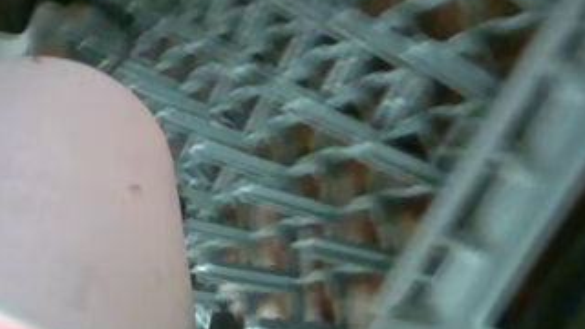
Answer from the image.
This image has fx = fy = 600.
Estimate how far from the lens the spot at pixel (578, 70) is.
25.7 centimeters

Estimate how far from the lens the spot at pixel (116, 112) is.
11.6 centimeters

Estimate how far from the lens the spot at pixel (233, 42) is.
48.6 centimeters

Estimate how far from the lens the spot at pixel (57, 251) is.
6.9 centimeters

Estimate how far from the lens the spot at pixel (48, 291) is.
6.2 centimeters

